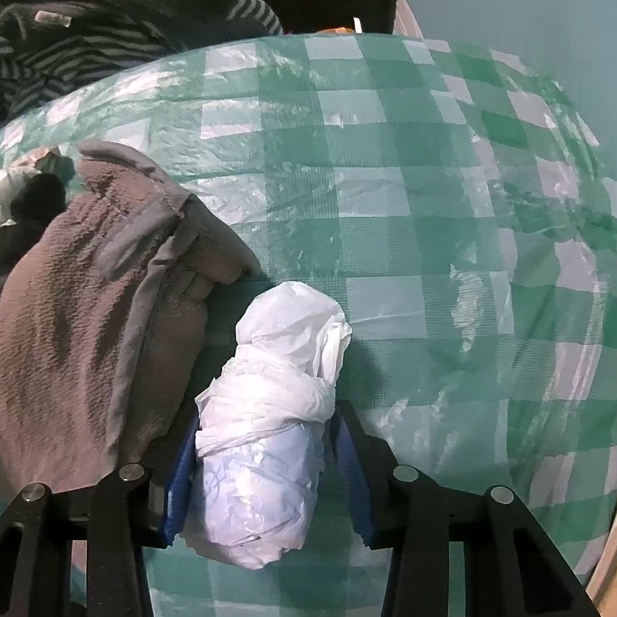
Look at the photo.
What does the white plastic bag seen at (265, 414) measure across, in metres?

0.039 metres.

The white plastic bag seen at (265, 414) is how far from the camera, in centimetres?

9.4 centimetres.

